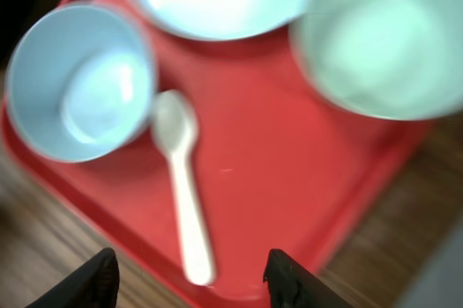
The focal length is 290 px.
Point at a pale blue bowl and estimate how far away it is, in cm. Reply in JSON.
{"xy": [82, 70], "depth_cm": 25.9}
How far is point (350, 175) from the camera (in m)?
0.219
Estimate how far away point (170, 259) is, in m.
0.240
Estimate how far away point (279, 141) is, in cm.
22.9
